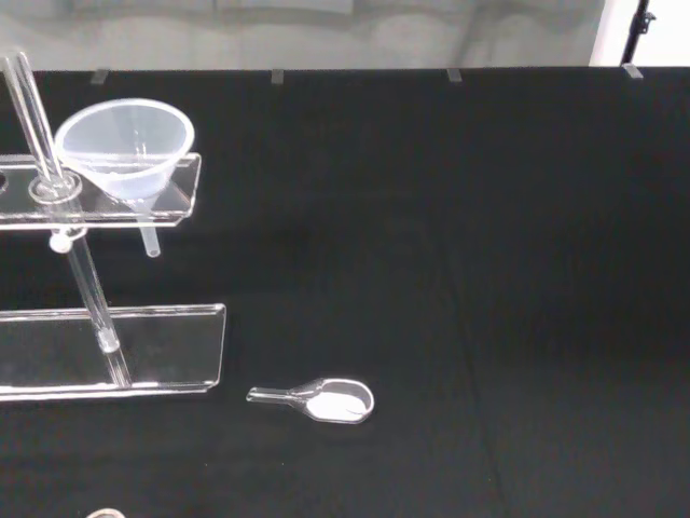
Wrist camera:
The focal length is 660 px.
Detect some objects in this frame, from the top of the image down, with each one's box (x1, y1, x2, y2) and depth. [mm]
1. black metal stand: [621, 0, 657, 65]; 1270 mm
2. clear acrylic funnel stand: [0, 52, 225, 401]; 598 mm
3. translucent plastic funnel: [55, 98, 194, 200]; 481 mm
4. clear spoon with powder: [247, 379, 374, 424]; 556 mm

